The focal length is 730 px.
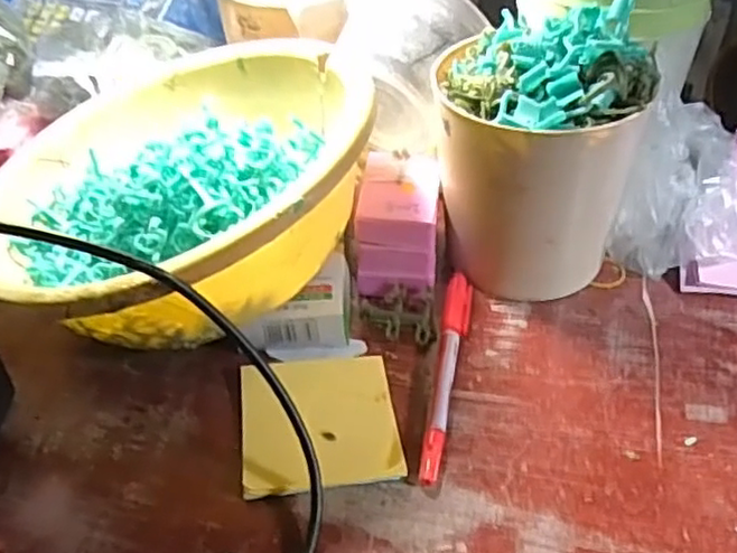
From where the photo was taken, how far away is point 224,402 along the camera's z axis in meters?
0.37

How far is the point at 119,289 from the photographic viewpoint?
0.987 ft

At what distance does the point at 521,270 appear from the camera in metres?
0.40

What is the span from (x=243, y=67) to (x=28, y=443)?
0.25 m

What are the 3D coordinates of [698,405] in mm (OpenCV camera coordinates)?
(164, 64, 362)

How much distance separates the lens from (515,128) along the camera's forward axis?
1.132ft

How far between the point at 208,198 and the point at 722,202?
0.28 meters

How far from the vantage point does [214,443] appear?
353mm

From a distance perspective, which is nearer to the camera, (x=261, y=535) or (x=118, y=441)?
(x=261, y=535)

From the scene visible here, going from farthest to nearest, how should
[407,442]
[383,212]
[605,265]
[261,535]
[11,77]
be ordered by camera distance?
[11,77]
[605,265]
[383,212]
[407,442]
[261,535]

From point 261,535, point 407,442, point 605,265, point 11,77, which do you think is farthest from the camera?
point 11,77

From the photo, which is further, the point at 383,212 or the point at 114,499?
the point at 383,212

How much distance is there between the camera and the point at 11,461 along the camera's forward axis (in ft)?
1.13

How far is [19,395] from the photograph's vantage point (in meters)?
0.38

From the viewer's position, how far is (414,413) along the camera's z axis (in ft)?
1.21

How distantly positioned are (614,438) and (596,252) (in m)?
0.12

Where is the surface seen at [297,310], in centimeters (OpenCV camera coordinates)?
(-3.8, 1.8, 38.5)

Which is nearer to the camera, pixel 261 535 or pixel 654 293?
pixel 261 535

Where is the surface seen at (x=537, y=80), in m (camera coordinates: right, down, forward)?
(0.083, -0.097, 0.359)

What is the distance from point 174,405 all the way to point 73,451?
0.05 metres

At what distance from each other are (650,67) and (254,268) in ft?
0.72

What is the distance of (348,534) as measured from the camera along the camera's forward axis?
0.32 m

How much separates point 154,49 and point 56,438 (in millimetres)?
283
